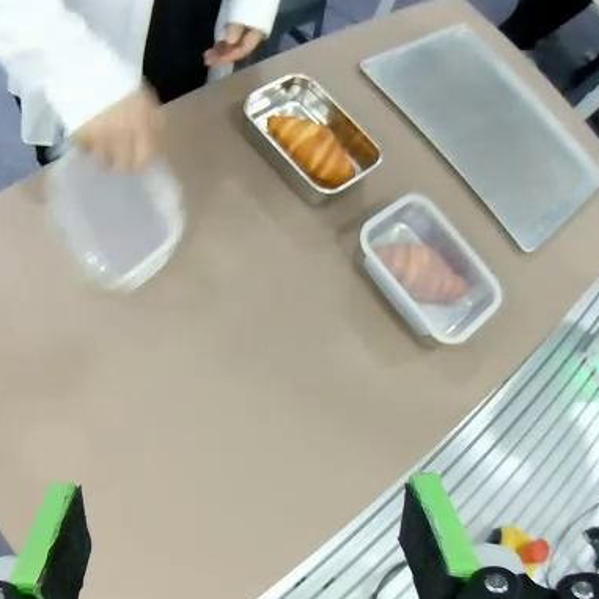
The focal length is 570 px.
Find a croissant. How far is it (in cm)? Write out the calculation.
Pixel: (310, 142)
Endpoints: (285, 116), (346, 182)
Span in pixels = √((346 - 285)² + (182 - 116)²) = 90 px
Physical span ≈ 12.5 cm
Depth = focal length × physical span / span in pixels = 570 × 12.5 / 90 = 79.2 cm
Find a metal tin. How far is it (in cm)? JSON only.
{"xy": [296, 95], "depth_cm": 78.5}
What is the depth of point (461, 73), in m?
0.900
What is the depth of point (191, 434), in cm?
64.3
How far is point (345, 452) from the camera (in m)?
0.666
